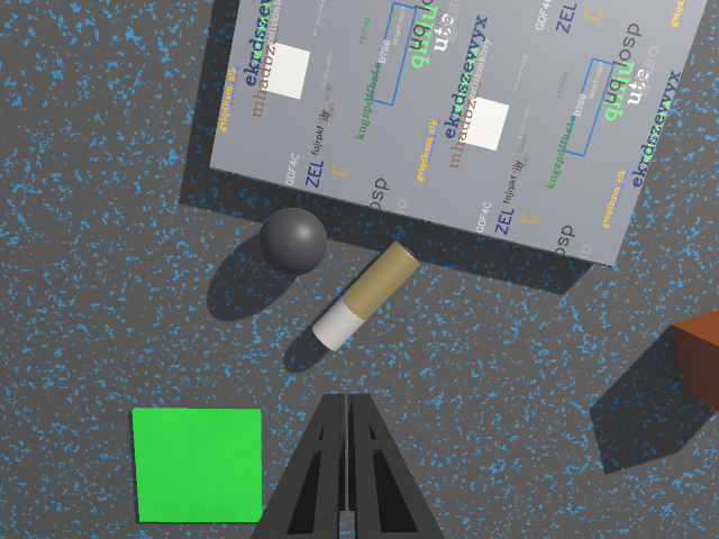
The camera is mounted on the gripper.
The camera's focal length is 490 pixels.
Q: What's the depth to the ball at <292, 241>? Round it.
A: 23 cm
Q: Find the depth of the book at <460, 109>. Round it.
A: 23 cm
Q: In terms of depth, which comes first from the camera: pixel <265, 99> or pixel <162, 527>?
A: pixel <265, 99>
Q: Looking at this photo, what's the depth of the tile at <198, 464>? Round it.
A: 28 cm
Q: Compute the depth of the battery at <365, 295> in camera coordinates. Round it.
A: 25 cm
Q: Tell me how far into the scene pixel <230, 121> sits, measured from the camera. Round it.
A: 23 cm
Q: At what distance from the camera does pixel <669, 182> appear? Round it.
A: 26 cm
Q: camera to pixel <394, 206> distance pls
Round it.
A: 24 cm
